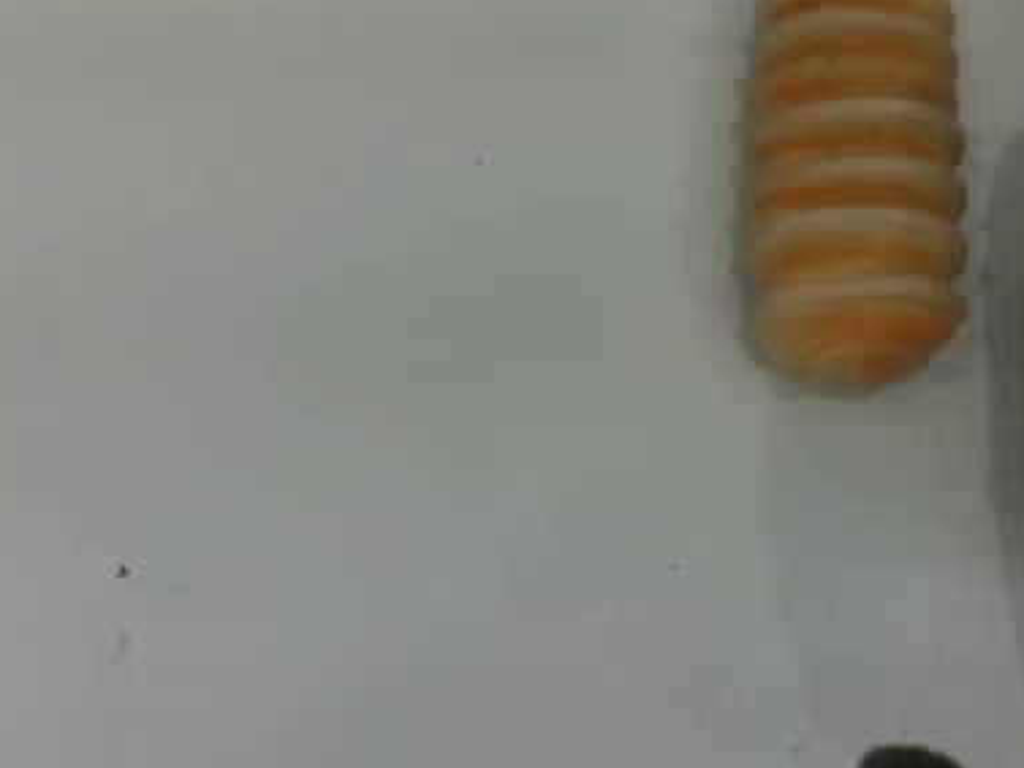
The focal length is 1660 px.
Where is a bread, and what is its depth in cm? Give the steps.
Pixel: (856, 253)
Opposite edges: (748, 157), (960, 157)
Apparent span = 960 - 748 = 212 px
Actual span: about 6.2 cm
Depth = focal length * actual span / apparent span = 1660 * 6.2 / 212 = 48.5 cm
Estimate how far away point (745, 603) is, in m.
0.472
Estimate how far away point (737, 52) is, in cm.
53.3
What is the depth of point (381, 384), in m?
0.489
